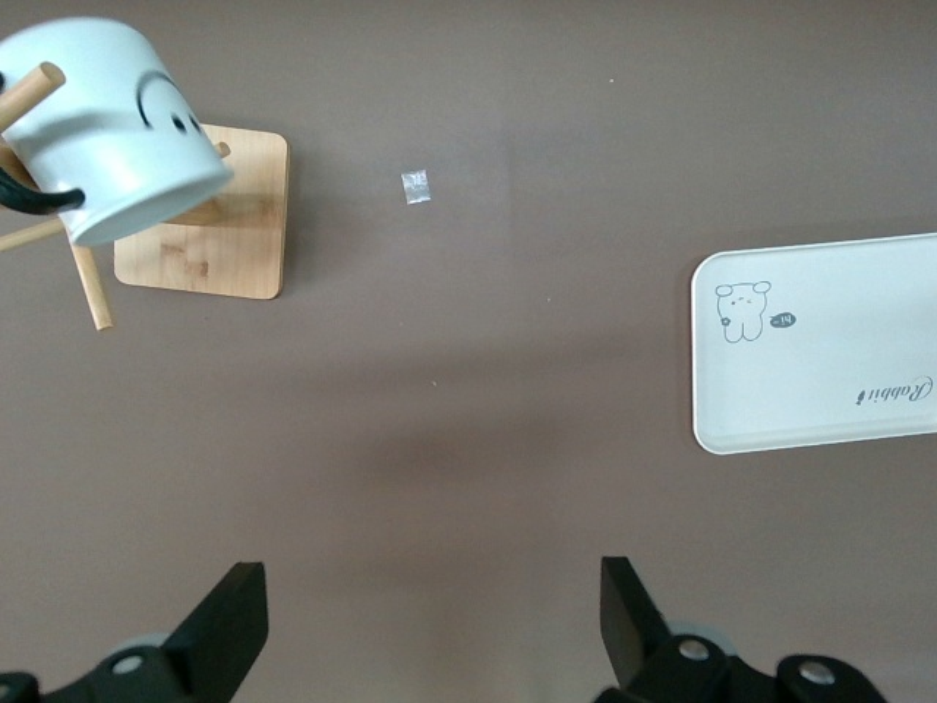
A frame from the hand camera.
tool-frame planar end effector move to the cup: left 16.7 centimetres / up 15.7 centimetres
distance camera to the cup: 27.8 centimetres
